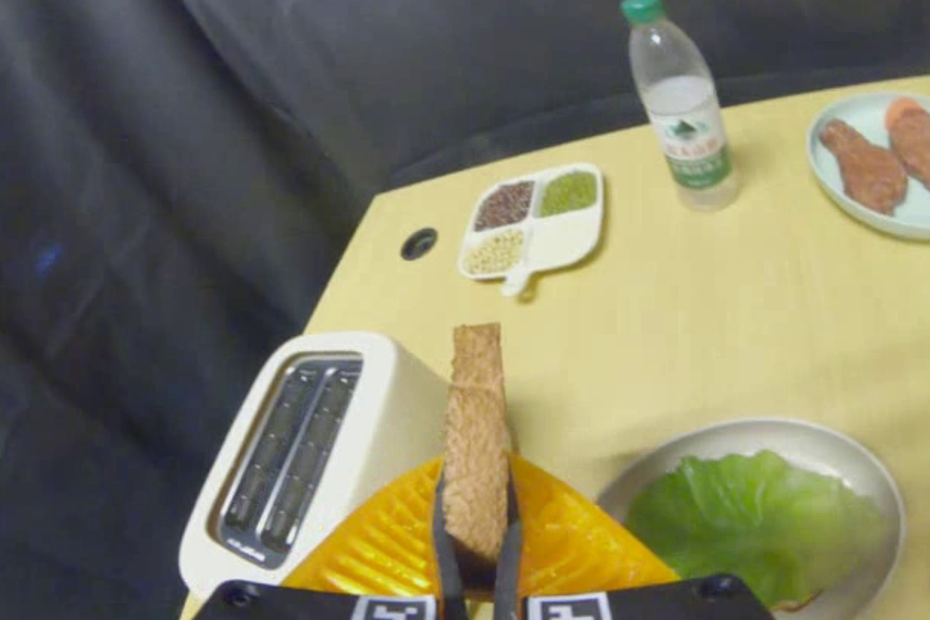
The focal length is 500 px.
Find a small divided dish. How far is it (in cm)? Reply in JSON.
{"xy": [555, 238], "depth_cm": 47.9}
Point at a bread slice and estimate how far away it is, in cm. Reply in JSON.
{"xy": [466, 483], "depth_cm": 10.4}
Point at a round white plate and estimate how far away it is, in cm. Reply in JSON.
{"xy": [819, 449], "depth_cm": 22.9}
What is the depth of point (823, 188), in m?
0.37
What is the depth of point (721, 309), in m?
0.35
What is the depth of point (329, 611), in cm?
6.1
